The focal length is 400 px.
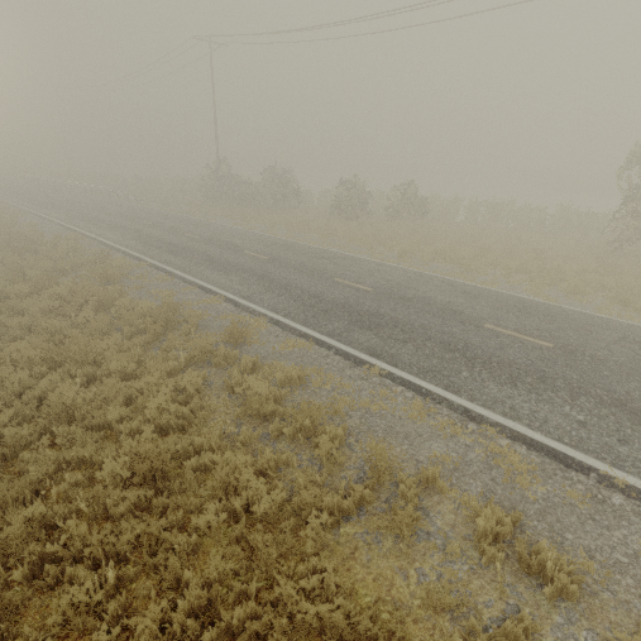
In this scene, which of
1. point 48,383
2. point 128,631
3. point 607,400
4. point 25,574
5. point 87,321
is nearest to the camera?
point 128,631

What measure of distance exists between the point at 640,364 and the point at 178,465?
32.5 ft

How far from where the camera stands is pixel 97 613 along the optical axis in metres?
4.27

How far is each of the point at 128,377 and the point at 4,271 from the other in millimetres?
9926

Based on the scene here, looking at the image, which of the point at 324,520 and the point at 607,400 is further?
the point at 607,400

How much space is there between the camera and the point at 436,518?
538 cm

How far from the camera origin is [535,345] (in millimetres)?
9778

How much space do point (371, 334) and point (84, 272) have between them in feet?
39.6

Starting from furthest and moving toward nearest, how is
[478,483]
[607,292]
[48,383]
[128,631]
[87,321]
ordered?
[607,292] > [87,321] > [48,383] > [478,483] > [128,631]

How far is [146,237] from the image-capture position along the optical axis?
72.3 ft

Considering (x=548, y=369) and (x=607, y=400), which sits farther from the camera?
(x=548, y=369)

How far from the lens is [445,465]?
6335 mm

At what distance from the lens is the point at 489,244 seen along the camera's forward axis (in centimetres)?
2101

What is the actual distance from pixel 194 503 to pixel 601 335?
10.5 m

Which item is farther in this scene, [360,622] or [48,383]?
[48,383]

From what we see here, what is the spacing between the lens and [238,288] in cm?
1413

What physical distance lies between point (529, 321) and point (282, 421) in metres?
7.96

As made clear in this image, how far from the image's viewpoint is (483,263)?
683 inches

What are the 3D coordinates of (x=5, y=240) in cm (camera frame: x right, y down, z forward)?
(-1629, -404, 2162)

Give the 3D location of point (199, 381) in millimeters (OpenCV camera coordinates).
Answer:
(-2456, 1254, 8176)

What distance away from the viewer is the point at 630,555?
4.83 m
